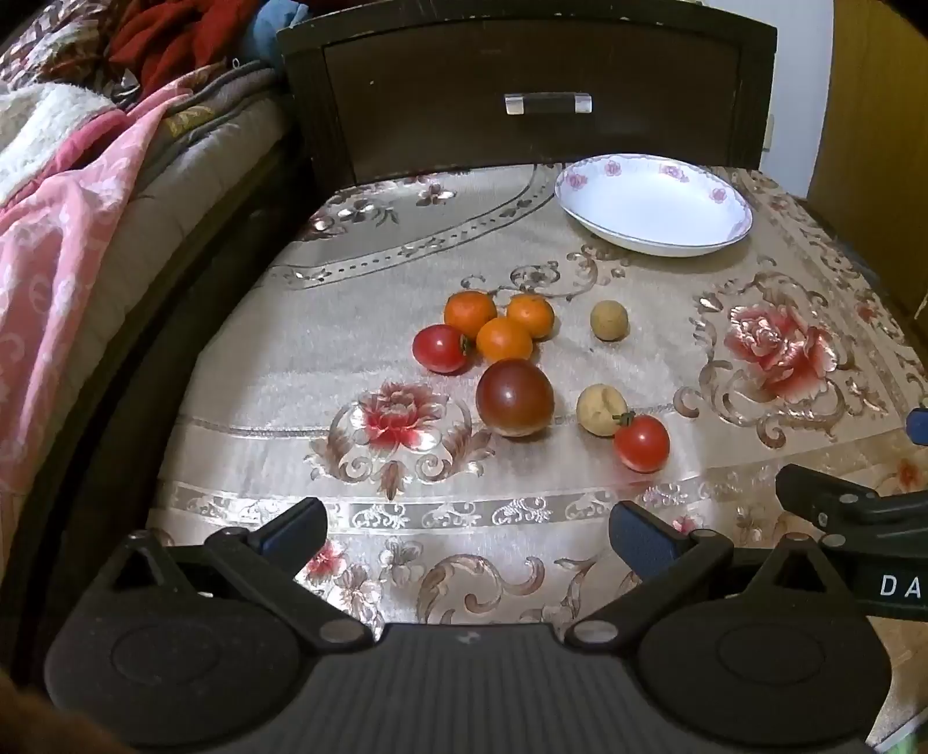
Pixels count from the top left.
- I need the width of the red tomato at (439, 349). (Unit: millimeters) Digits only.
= 32
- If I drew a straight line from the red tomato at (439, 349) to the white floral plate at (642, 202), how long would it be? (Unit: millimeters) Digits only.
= 266
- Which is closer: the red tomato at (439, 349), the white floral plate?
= red tomato
